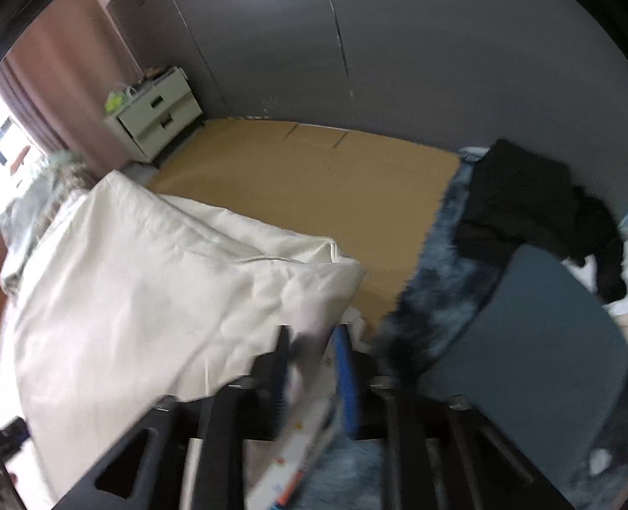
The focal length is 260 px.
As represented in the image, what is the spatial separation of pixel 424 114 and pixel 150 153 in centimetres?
126.1

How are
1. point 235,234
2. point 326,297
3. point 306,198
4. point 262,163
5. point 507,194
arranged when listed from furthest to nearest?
point 262,163
point 306,198
point 507,194
point 235,234
point 326,297

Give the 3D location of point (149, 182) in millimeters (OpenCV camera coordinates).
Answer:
(-874, -398, 1158)

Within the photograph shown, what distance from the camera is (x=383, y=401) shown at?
0.227ft

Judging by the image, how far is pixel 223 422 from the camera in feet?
0.189

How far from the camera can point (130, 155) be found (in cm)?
115.0

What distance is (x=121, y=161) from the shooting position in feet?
4.205

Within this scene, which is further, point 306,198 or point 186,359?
point 306,198

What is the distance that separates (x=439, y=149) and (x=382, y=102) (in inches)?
9.95

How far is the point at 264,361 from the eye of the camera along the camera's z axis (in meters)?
0.090

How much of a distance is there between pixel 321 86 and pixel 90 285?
3.071 ft

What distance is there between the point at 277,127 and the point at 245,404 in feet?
3.851

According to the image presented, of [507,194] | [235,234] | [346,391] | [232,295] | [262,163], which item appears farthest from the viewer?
[262,163]

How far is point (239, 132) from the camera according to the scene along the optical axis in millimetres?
1123

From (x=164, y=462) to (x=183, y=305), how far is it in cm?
13.4

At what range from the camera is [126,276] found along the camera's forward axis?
18.4 centimetres

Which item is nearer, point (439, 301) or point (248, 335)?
point (248, 335)

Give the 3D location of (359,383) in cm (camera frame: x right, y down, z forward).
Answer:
(1.5, 4.2, 7.8)

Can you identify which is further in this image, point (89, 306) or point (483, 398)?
point (483, 398)

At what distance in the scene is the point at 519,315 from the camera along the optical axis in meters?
0.373

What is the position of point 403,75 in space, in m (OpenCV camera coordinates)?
(0.271, -0.551, 0.622)

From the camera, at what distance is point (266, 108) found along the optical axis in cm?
104.1

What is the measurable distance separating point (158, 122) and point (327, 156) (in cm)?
90.2
